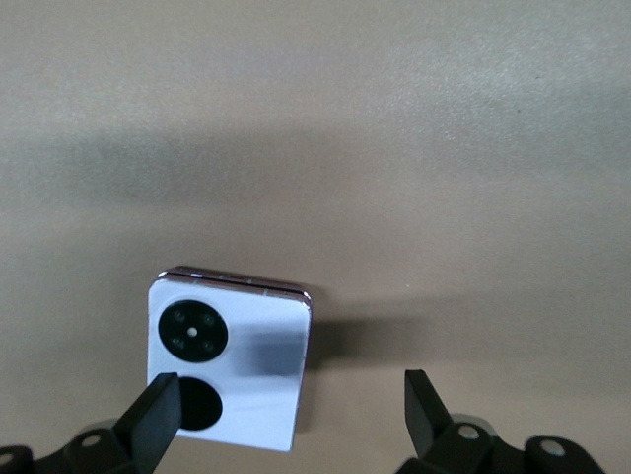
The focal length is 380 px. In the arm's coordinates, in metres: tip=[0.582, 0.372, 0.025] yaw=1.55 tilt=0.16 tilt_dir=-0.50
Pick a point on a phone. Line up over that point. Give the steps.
Phone: at (231, 361)
Spot straight below the gripper: (295, 364)
Gap right in the image ≈ -0.030 m
Gap up in the image ≈ 0.000 m
Image right, in the arm's axes = (cos(yaw), sin(yaw)) = (cos(1.55), sin(1.55)) = (0.021, 1.000)
Image up, in the arm's axes = (-sin(yaw), cos(yaw)) = (-1.000, 0.021)
Move = gap right · image right + gap up · image up = -0.030 · (0.021, 1.000) + 0.000 · (-1.000, 0.021) = (-0.001, -0.030) m
New position = tip + move = (0.582, 0.372) + (-0.001, -0.030) = (0.581, 0.342) m
Length of the move = √((-0.001)² + (-0.030)²) = 0.030 m
Lined up to begin with (within 0.02 m)? 0.030 ≥ 0.02, so no
